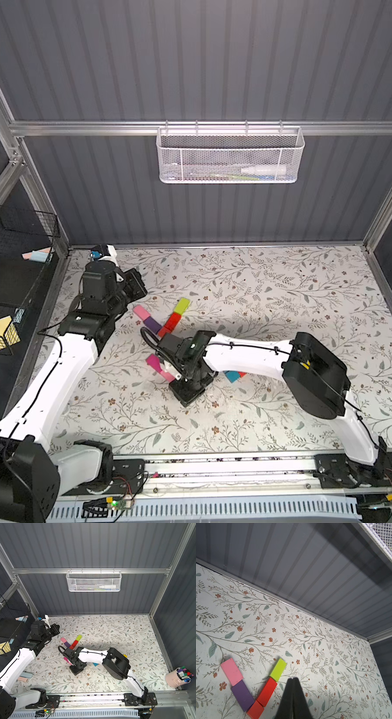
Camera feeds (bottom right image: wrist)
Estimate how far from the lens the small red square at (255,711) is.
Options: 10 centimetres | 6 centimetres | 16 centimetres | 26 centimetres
26 centimetres
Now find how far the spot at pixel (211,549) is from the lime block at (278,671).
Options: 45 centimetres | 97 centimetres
45 centimetres
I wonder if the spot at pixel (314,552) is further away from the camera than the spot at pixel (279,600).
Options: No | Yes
No
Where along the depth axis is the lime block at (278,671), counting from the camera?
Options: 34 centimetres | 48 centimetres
34 centimetres
